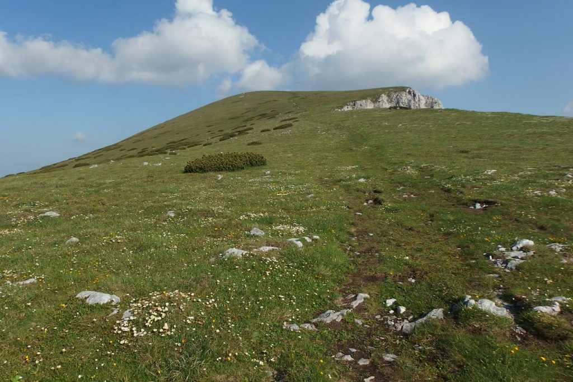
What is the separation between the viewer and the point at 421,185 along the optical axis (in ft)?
82.9

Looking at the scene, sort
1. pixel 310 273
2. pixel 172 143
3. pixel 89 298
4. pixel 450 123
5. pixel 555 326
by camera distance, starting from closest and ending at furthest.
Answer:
pixel 555 326, pixel 89 298, pixel 310 273, pixel 450 123, pixel 172 143

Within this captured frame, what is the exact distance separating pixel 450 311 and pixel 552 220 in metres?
10.9

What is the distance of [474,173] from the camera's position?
2620 centimetres

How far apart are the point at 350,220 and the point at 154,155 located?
4168cm

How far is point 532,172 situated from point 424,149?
1386 centimetres

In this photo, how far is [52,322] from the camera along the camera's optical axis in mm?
9016

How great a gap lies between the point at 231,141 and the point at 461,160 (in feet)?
121

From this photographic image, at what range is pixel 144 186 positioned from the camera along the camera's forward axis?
29531mm

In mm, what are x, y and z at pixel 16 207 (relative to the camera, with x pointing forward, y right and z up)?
(22625, -19478, -1211)

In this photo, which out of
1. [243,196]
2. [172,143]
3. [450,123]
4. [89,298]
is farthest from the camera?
[172,143]

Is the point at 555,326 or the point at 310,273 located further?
the point at 310,273

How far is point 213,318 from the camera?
31.1 ft

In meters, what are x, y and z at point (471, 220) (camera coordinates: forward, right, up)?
(17.56, 10.39, -1.66)

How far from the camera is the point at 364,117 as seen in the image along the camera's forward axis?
64.8 m

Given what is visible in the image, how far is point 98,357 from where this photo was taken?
7.80 m

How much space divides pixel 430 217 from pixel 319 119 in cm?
4998

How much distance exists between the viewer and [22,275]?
38.0 ft

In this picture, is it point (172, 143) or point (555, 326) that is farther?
point (172, 143)

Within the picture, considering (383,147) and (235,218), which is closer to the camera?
(235,218)

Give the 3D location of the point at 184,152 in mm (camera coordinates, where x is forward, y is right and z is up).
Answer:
(49062, -15976, 5953)

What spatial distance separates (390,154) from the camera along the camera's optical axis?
121 ft

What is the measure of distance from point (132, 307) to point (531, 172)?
28794 millimetres
